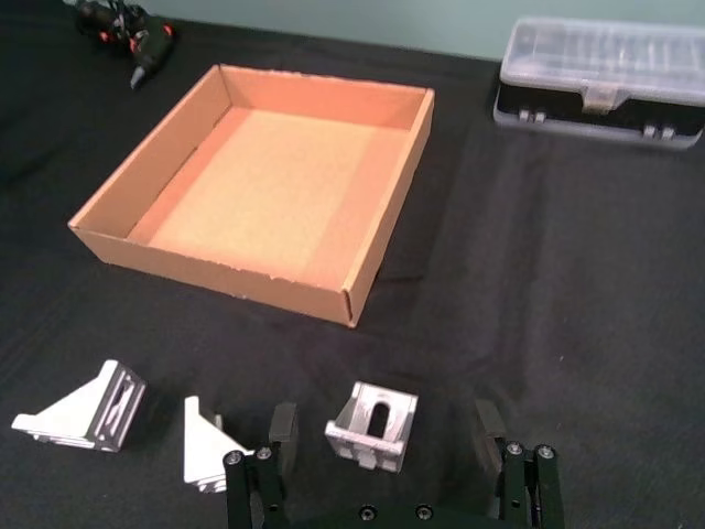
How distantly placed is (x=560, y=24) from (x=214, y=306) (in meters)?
0.366

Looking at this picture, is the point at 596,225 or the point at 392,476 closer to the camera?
the point at 392,476

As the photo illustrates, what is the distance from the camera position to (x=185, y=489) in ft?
0.733

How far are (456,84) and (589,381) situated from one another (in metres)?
0.297

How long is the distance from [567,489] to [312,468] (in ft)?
0.417

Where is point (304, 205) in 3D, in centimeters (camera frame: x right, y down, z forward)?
(-3.6, -4.6, 33.1)

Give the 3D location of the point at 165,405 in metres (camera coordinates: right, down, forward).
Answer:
(-0.108, 0.081, 0.250)

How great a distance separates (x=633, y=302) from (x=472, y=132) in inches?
7.36

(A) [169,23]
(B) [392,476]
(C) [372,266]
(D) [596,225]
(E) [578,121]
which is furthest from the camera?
(A) [169,23]

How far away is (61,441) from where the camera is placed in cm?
23.2

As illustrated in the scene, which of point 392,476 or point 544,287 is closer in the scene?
point 392,476

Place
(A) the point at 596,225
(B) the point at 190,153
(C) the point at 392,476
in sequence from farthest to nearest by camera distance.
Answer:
1. (B) the point at 190,153
2. (A) the point at 596,225
3. (C) the point at 392,476

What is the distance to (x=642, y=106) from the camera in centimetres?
31.8

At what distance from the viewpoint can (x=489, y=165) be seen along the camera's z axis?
0.346 metres

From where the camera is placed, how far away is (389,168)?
1.146ft

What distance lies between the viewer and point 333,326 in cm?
27.2

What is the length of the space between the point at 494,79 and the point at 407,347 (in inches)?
11.56

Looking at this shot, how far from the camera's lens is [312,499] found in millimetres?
217

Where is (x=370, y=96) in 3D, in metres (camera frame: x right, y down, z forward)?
(0.016, -0.142, 0.363)

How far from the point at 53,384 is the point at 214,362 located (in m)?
0.100

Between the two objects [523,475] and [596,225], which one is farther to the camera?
[596,225]

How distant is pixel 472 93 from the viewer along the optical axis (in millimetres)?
404

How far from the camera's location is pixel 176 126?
35.6cm
